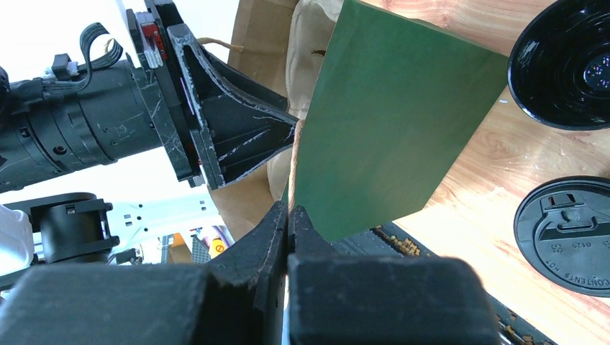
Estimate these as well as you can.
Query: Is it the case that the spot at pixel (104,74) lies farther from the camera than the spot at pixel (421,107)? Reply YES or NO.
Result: NO.
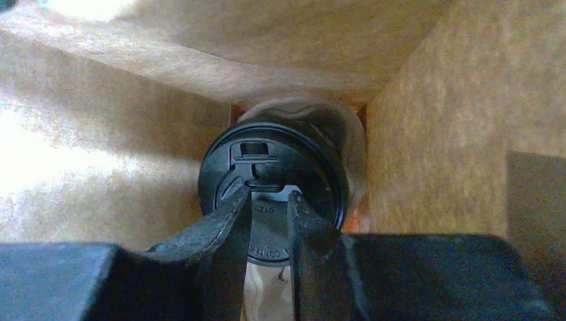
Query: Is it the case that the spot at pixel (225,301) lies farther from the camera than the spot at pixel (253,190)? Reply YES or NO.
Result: NO.
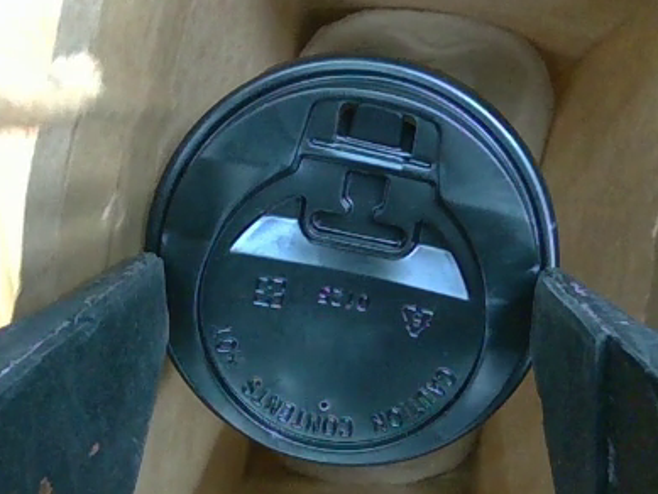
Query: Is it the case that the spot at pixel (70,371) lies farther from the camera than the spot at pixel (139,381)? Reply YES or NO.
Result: NO.
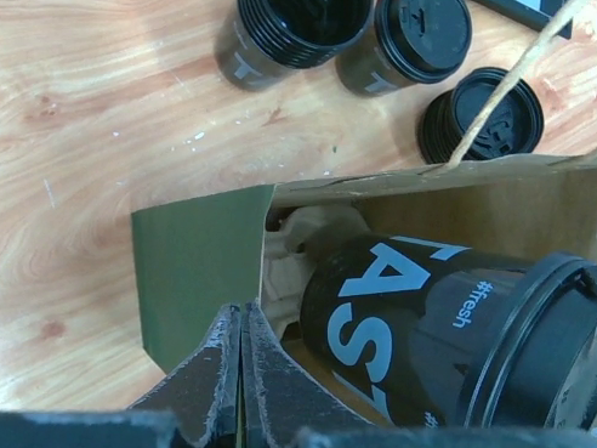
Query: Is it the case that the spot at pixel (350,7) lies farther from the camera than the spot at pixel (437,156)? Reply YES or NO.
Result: NO.
